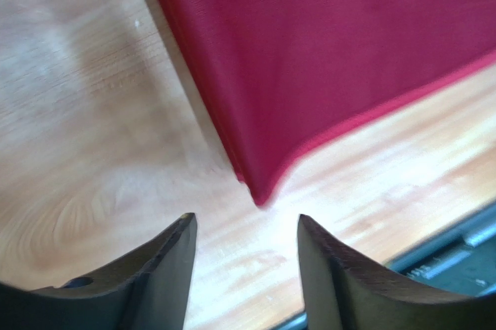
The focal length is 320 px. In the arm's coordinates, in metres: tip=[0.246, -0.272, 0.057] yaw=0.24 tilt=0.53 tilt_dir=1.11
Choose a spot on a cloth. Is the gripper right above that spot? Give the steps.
Cloth: pixel (306, 66)
Where the gripper would land: (219, 179)
Offset right in the image ≈ 0.050 m
Offset up in the image ≈ 0.062 m
Image right, in the arm's axes = (cos(yaw), sin(yaw)) = (cos(0.24), sin(0.24)) = (0.971, 0.238)
Image up, in the arm's axes = (-sin(yaw), cos(yaw)) = (-0.238, 0.971)
Move = offset right × image right + offset up × image up = 0.050 × (0.971, 0.238) + 0.062 × (-0.238, 0.971) = (0.034, 0.072) m
Goal = tip + move = (0.246, -0.272) + (0.034, 0.072) = (0.280, -0.200) m
Distance to move = √(0.034² + 0.072²) = 0.080 m
Lined up (within 0.02 m)? 0.080 ≥ 0.02, so no
